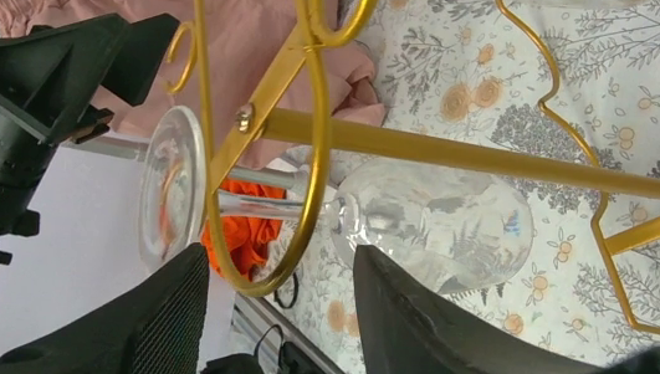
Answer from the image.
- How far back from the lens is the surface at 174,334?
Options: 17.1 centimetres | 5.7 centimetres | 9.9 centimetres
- 9.9 centimetres
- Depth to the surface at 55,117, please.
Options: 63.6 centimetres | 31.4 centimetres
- 31.4 centimetres
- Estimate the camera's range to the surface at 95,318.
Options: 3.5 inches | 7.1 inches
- 3.5 inches
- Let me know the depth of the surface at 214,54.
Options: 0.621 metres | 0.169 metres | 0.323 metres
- 0.621 metres
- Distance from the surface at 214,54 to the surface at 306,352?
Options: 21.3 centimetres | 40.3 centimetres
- 40.3 centimetres
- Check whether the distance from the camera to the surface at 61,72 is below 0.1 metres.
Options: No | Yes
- No
